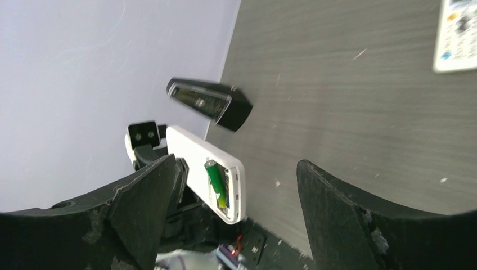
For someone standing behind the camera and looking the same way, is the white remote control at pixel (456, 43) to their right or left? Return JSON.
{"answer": "right"}
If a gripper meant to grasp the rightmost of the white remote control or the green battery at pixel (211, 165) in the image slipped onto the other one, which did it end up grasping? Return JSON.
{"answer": "the green battery"}
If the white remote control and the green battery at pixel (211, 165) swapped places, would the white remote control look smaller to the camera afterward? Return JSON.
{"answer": "no"}
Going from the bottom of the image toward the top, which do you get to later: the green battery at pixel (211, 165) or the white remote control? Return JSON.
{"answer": "the white remote control"}
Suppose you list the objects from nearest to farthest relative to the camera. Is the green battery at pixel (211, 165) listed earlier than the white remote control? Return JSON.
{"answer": "yes"}
